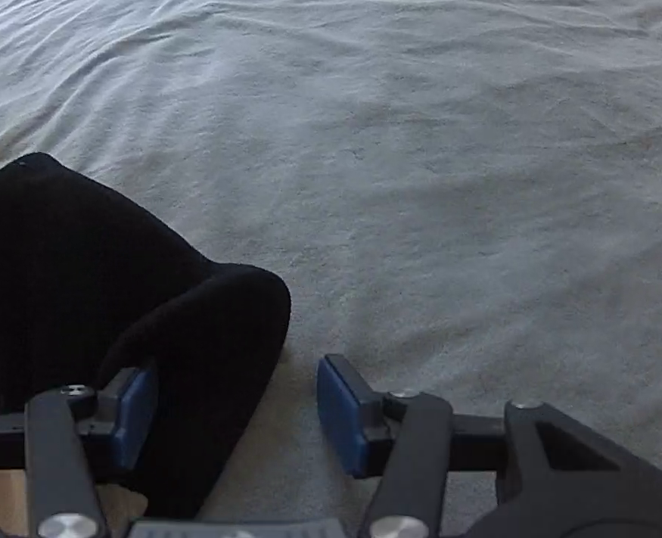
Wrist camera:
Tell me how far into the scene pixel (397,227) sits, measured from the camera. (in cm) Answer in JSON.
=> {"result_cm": 20.7}
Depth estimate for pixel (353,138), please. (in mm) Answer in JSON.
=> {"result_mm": 248}
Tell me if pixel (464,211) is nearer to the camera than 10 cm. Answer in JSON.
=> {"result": false}
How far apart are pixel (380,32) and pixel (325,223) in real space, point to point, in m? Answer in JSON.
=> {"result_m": 0.174}
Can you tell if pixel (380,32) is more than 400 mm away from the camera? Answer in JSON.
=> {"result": false}
